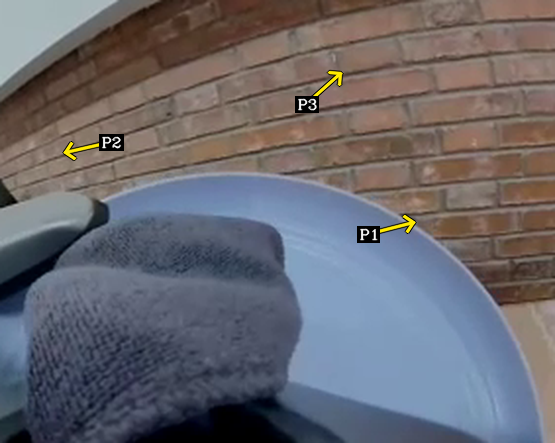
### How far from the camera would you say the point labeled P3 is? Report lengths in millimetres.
599 millimetres

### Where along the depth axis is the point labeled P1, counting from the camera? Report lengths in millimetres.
691 millimetres

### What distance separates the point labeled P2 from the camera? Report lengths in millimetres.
793 millimetres

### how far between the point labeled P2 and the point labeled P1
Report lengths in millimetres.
1021 millimetres

